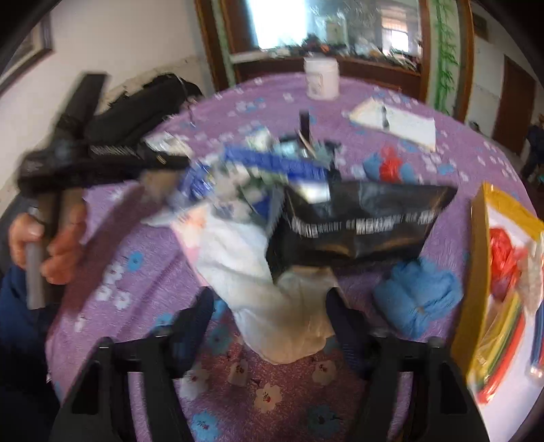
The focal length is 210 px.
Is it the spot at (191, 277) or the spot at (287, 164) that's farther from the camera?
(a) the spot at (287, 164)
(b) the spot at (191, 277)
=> b
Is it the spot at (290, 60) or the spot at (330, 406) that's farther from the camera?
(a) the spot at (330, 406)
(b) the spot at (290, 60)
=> b
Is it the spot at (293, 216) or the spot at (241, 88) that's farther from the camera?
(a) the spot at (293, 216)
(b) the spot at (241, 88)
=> b
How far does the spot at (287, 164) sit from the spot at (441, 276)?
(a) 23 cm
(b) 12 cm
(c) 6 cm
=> b
